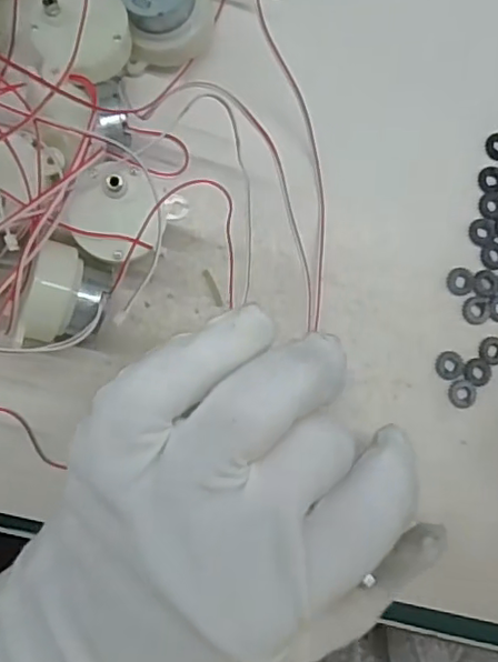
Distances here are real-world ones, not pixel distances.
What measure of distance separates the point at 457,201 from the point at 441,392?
2.92 inches

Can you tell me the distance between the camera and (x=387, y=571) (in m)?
0.21

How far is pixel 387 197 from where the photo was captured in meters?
0.25

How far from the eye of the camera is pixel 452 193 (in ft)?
0.82

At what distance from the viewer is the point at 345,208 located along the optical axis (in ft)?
0.80

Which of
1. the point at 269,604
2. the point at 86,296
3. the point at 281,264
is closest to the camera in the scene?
the point at 269,604

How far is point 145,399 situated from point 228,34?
0.483 feet

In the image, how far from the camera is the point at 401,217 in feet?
0.81

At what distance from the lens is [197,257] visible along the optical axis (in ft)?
0.77

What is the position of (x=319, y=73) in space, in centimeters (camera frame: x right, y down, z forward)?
(2.7, -9.8, 24.3)

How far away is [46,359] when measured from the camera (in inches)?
8.81

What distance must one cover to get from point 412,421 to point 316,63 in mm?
140

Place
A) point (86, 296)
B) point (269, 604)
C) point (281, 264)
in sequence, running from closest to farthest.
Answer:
point (269, 604), point (86, 296), point (281, 264)

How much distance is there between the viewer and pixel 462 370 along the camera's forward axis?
0.815ft

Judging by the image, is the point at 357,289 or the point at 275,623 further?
the point at 357,289

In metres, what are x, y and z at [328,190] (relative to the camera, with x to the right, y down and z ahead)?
(0.030, -0.053, 0.243)

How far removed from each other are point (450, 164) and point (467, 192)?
0.01 m

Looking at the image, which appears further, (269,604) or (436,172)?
(436,172)

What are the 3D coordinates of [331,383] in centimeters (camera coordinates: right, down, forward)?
(2.5, 1.6, 19.9)

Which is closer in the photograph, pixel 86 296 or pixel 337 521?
pixel 337 521

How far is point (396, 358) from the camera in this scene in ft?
0.81

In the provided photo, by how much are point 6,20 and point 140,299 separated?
10.7 centimetres

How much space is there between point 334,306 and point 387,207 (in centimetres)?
4.4
